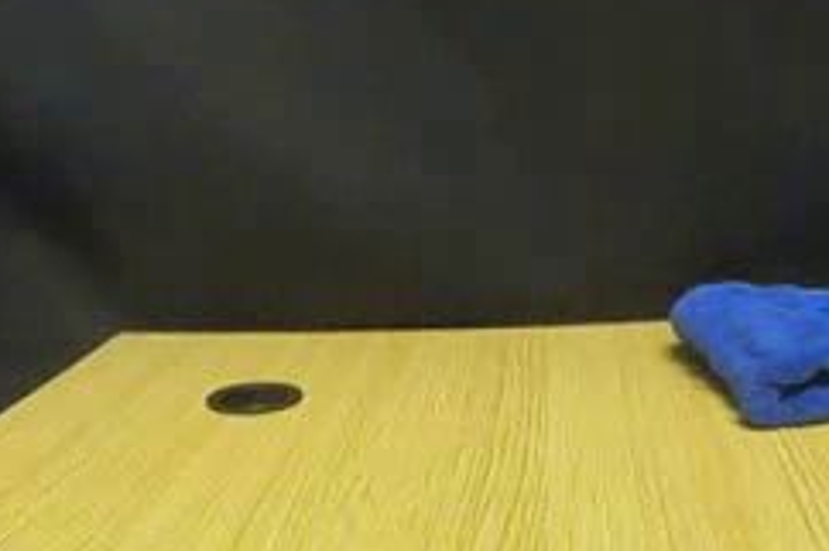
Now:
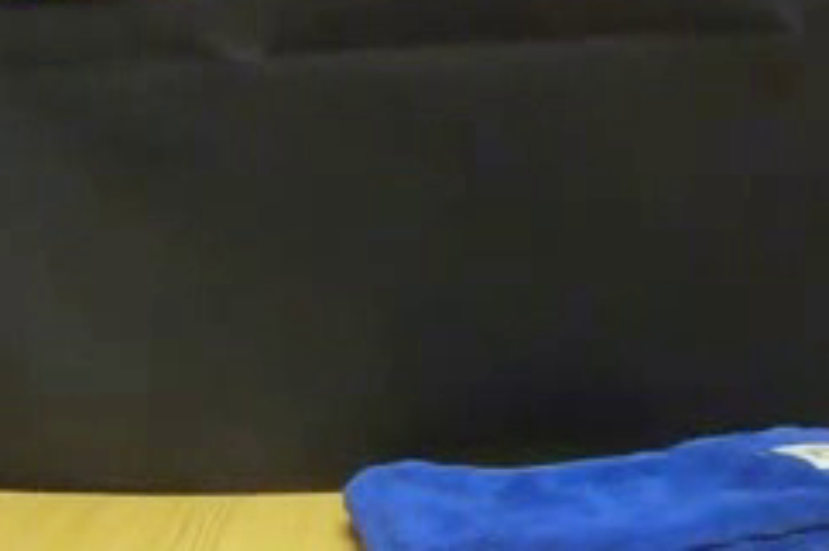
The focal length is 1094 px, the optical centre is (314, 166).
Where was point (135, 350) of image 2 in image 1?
[453, 181]
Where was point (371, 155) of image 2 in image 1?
out of view
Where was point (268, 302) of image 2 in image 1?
[593, 129]
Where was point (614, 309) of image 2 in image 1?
out of view
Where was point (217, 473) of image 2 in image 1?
[527, 304]
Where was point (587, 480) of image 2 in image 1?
out of view
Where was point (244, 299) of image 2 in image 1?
[568, 126]
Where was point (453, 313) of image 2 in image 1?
[776, 138]
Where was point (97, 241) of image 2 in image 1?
[415, 70]
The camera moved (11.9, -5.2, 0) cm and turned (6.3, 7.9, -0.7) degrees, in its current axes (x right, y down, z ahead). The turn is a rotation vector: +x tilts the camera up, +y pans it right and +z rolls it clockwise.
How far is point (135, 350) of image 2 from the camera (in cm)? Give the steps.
Match in image 1: (453, 181)
Lens distortion: too large to triangulate
Depth ≈ 76.3 cm
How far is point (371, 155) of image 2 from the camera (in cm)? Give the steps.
Match in image 1: out of view, so can't triangulate
Depth ≈ 72.7 cm
